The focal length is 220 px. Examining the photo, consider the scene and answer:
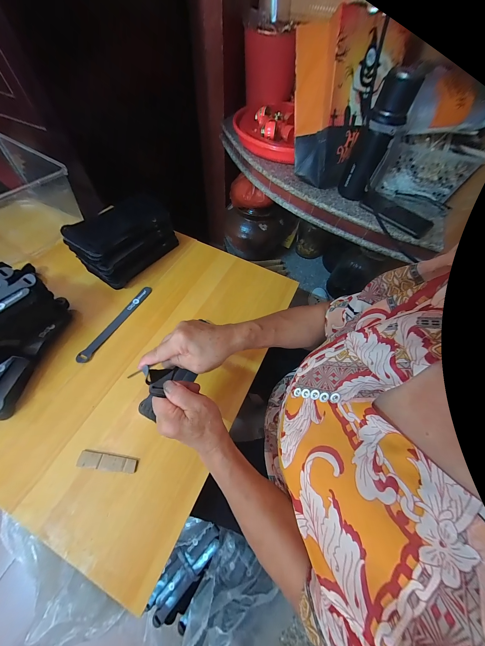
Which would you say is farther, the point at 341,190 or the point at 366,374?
the point at 341,190

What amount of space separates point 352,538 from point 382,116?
0.685 metres

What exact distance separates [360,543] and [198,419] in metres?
0.174

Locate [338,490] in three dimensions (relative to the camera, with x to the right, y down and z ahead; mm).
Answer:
(83, 144, 190)

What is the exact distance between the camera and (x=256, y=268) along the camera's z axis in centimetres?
56.2

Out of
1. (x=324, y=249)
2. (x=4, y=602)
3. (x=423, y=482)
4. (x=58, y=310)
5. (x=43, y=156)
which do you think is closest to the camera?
(x=423, y=482)

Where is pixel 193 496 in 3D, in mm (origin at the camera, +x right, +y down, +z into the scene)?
(-71, 252, 322)

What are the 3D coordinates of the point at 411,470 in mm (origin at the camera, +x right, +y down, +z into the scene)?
(121, 106, 158)

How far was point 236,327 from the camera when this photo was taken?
0.310m

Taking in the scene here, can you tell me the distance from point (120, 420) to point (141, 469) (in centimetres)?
8.6

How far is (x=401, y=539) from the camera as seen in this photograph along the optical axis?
0.478 ft

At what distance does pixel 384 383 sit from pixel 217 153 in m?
1.064

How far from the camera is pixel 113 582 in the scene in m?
0.280

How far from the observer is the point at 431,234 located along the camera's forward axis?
1.735 feet

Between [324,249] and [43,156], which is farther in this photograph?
[324,249]

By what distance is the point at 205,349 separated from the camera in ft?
0.901

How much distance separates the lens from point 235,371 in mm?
428

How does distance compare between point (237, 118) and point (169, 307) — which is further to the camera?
point (237, 118)

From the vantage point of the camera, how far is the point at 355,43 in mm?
455

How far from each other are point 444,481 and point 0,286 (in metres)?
0.569

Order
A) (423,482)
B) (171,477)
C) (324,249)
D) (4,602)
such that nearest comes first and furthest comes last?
(423,482), (171,477), (4,602), (324,249)

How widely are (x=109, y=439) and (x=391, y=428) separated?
395mm

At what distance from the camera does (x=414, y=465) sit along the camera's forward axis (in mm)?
158
